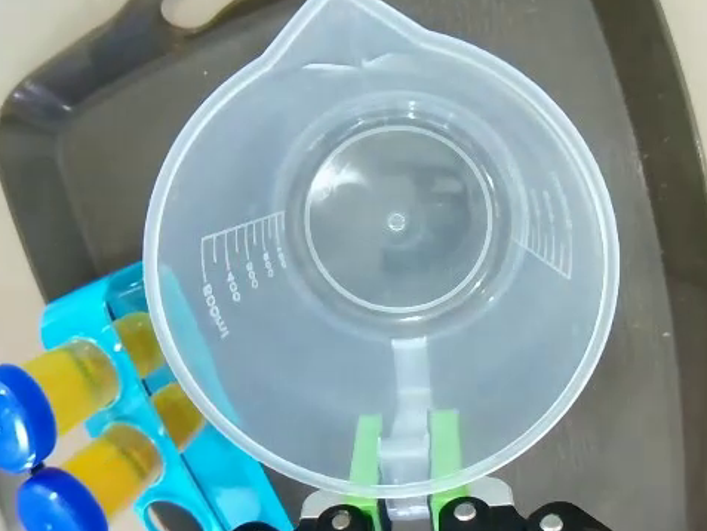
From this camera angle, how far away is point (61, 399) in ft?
0.512

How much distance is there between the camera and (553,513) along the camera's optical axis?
9.4 cm

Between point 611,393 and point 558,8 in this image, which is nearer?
point 558,8

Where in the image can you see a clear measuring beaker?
(381,243)

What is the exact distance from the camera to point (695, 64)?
19.2cm

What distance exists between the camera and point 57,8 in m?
0.219

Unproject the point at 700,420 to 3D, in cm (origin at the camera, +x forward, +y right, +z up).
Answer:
(21.4, 16.7, -7.2)

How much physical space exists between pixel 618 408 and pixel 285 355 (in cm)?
17.2

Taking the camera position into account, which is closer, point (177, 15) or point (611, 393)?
point (177, 15)

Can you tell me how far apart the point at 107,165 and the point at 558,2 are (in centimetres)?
21.0

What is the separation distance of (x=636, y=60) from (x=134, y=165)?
0.219 meters

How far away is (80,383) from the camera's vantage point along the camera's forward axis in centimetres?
16.9

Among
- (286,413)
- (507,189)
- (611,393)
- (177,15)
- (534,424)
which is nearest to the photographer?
(534,424)

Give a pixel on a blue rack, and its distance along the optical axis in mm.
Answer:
[188,451], 208 mm

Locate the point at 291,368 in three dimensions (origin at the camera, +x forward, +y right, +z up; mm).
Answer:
(145, -17, -28)

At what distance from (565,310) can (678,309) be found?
131mm

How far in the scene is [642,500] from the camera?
24.0 cm

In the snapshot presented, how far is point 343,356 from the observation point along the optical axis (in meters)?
0.168

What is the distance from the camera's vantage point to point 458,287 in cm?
20.1
